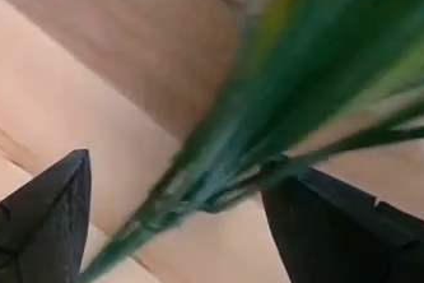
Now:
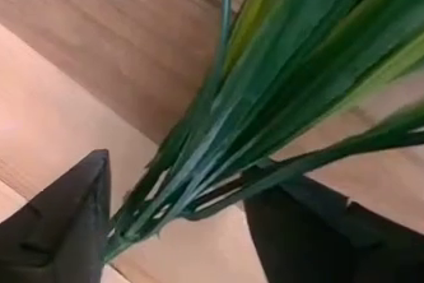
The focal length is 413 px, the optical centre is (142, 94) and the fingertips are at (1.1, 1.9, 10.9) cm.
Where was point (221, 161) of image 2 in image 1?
[240, 157]
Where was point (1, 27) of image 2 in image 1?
[37, 29]
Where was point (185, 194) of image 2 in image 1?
[205, 188]
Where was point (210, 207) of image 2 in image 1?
[229, 200]
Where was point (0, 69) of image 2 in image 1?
[34, 68]
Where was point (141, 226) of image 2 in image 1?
[164, 218]
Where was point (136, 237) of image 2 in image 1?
[159, 229]
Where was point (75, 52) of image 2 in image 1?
[104, 52]
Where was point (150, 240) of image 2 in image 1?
[172, 232]
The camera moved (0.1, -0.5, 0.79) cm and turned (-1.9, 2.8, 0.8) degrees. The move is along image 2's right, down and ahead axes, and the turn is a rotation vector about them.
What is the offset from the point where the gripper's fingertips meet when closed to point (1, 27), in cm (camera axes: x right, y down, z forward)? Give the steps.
Match in image 1: (37, 29)
Lens distortion: small, but the point shifts too little to triangulate reliably
Estimated depth ≈ 12.0 cm
Right of the camera = (x - centre x) × depth / focal length = (1 - 142) × 12.0 / 413 = -4.1 cm
Down from the camera = (y - centre y) × depth / focal length = (27 - 94) × 12.0 / 413 = -1.9 cm
From the fingertips = (right, down, depth) - fingertips = (-4.1, -1.9, 12.0) - (1.1, 1.9, 10.9) = (-5.2, -3.8, 1.1) cm
Between the fingers? no
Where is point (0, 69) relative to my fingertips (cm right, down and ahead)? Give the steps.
Match in image 1: (34, 68)
Lens distortion: small
Without the rotation = (34, 68) rotated by (1.9, -2.8, -0.8) degrees = (11, 55)
Shift in y = 55 - 69 = -14 px
Pixels from centre = 55 - 94 = -39 px
Depth = (focal length × move down - pixels from centre × move ahead) / shift = (413 × (-0.5) - (-39) × 0.79) / (-14) = (-206.5 - (-30.81)) / (-14) = -175.69 / (-14) = 12.5 cm
Right of the camera = (x - centre x) × depth / focal length = (0 - 142) × 12.5 / 413 = -4.3 cm
Down from the camera = (y - centre y) × depth / focal length = (69 - 94) × 12.5 / 413 = -0.8 cm
From the fingertips = (right, down, depth) - fingertips = (-4.3, -0.8, 12.5) - (1.1, 1.9, 10.9) = (-5.4, -2.7, 1.6) cm
Between the fingers? no
